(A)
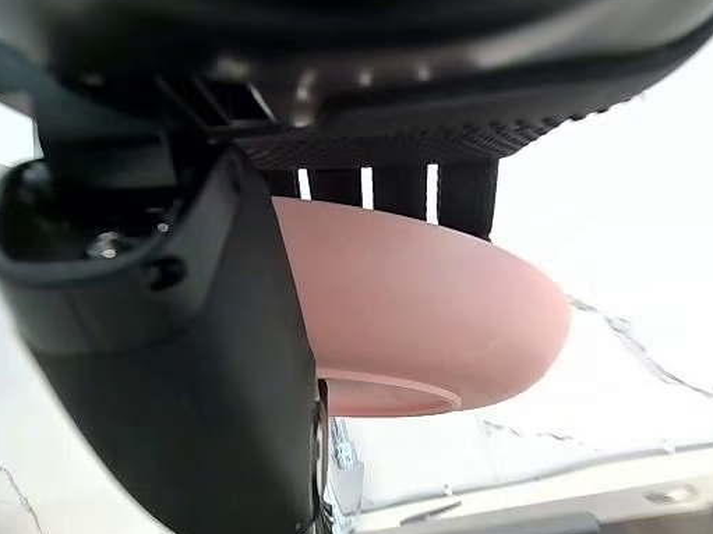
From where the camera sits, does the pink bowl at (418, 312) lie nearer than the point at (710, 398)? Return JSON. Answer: {"value": true}
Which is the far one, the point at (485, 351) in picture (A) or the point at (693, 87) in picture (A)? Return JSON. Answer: {"value": "point at (693, 87) in picture (A)"}
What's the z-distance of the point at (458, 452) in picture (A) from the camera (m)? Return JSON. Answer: {"value_m": 0.412}
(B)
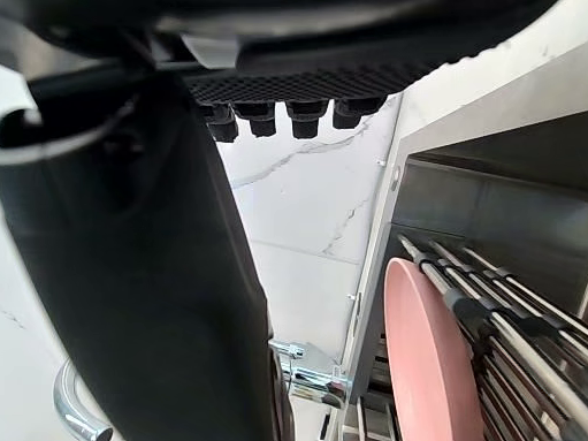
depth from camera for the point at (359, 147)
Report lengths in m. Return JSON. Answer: {"value_m": 0.498}
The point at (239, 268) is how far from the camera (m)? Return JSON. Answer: {"value_m": 0.068}
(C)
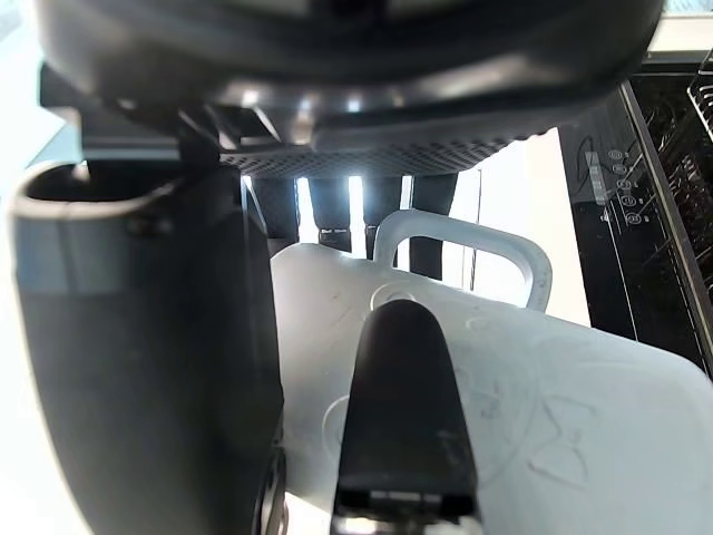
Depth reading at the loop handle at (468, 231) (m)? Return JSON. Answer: {"value_m": 0.117}
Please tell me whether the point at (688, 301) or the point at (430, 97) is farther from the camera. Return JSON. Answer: {"value": "point at (688, 301)"}
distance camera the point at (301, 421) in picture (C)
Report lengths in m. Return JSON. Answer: {"value_m": 0.072}
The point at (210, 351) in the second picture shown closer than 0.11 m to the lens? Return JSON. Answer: {"value": true}
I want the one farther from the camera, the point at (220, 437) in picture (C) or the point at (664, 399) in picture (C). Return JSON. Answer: {"value": "point at (664, 399) in picture (C)"}
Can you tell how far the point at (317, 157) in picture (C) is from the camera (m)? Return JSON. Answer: {"value_m": 0.071}
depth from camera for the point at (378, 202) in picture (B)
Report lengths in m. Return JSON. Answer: {"value_m": 0.502}
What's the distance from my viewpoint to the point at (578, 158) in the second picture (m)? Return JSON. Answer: {"value_m": 0.217}
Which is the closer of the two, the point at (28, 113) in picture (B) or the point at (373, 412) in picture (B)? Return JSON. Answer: {"value": "point at (28, 113) in picture (B)"}
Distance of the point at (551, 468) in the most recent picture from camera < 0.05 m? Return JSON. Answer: {"value": false}
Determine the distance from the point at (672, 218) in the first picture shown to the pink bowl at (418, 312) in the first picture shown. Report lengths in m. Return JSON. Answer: {"value_m": 0.395}
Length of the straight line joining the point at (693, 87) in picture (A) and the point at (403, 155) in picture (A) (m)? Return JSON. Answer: {"value_m": 0.447}
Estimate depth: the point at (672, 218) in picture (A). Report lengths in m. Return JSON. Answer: {"value_m": 0.360}
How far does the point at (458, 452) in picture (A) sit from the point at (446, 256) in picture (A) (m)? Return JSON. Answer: {"value_m": 0.393}
